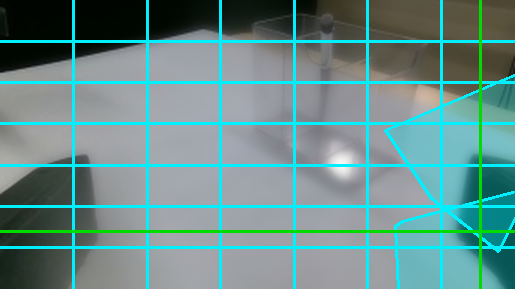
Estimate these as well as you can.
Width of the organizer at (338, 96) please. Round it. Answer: 0.13m
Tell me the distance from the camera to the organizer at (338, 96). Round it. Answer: 0.26m
